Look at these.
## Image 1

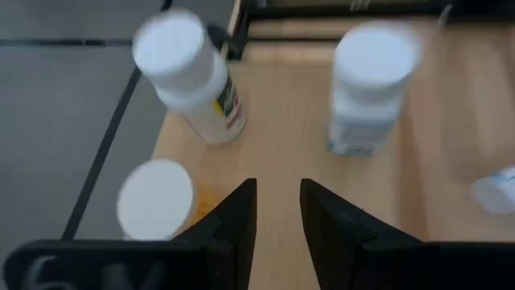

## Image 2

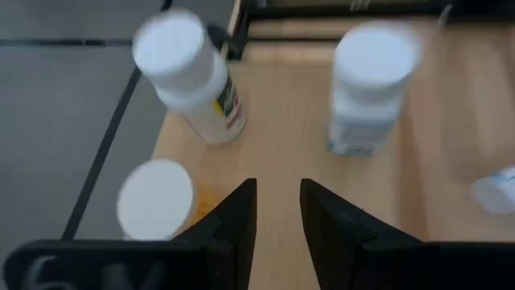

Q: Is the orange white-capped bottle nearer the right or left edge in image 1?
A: left
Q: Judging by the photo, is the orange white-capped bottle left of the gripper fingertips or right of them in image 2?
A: left
